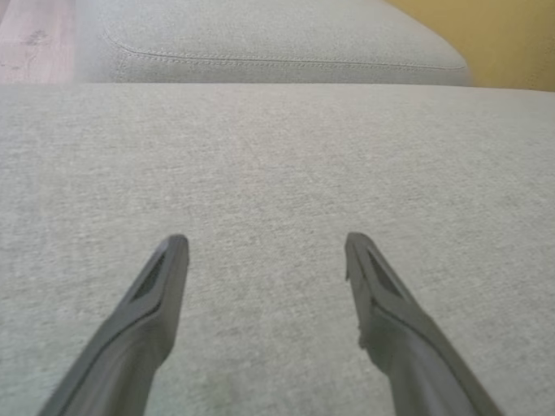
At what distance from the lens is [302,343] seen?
4.87 inches

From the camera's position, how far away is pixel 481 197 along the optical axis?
20.7 centimetres

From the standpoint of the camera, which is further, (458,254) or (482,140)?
(482,140)

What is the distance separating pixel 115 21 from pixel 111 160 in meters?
0.359

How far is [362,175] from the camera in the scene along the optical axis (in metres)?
0.203

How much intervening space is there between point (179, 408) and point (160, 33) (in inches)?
16.90

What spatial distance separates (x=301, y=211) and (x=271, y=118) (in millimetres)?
94

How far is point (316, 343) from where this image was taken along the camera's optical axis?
12.4 cm

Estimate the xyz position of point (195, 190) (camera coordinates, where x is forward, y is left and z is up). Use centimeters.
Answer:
(17.1, 3.6, 0.8)

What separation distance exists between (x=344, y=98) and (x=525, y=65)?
474 millimetres

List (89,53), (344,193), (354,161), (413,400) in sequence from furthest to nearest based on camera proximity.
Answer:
1. (89,53)
2. (354,161)
3. (344,193)
4. (413,400)

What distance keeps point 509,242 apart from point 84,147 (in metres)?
0.203

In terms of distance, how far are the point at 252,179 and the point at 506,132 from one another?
215 millimetres

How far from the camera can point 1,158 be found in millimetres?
170

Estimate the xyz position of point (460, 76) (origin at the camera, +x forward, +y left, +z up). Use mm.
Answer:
(598, -272, 196)

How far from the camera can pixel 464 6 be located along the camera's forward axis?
2.233ft

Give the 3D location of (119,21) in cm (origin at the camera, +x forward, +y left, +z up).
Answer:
(45.6, 18.5, 21.8)

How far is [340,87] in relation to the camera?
0.327 m

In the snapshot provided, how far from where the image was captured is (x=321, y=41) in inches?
19.85

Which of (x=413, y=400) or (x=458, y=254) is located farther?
(x=458, y=254)

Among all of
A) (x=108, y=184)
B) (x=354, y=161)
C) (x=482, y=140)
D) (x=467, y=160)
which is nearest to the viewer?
(x=108, y=184)

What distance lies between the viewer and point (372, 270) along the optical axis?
0.091 meters
